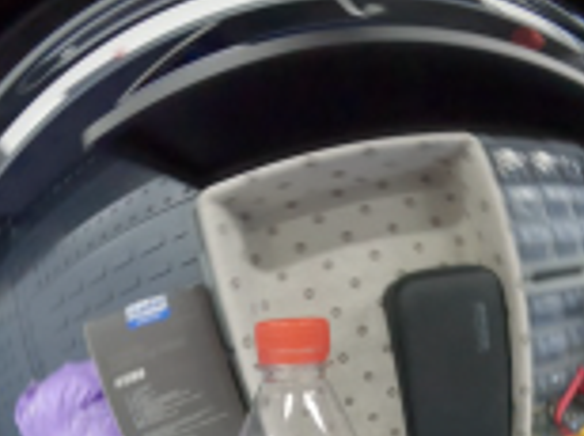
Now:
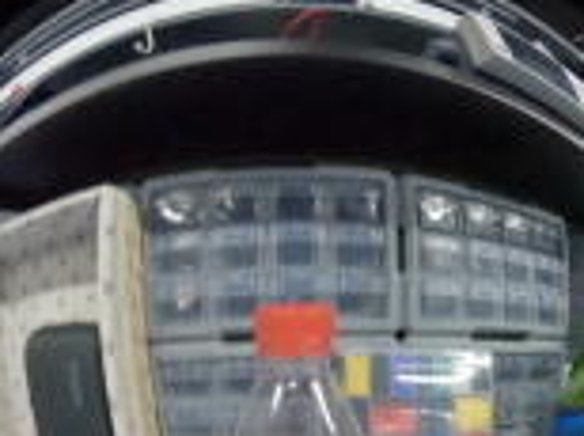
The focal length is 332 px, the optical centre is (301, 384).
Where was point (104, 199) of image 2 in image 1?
[473, 142]
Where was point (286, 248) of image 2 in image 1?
[553, 203]
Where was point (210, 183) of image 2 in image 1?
[488, 145]
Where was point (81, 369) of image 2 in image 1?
[486, 310]
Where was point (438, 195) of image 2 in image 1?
out of view
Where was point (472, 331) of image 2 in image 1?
out of view
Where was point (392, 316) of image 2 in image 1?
out of view
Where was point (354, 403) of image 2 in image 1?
out of view
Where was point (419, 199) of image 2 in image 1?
out of view
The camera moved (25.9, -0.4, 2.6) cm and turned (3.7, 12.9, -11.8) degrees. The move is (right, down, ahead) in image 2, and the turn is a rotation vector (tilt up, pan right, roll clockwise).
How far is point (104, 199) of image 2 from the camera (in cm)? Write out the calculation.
Same point in image 1: (473, 142)
Lens distortion: too large to triangulate
Depth ≈ 17.6 cm
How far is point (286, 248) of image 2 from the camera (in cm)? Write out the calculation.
Same point in image 1: (553, 203)
Lens distortion: too large to triangulate
Depth ≈ 27.5 cm
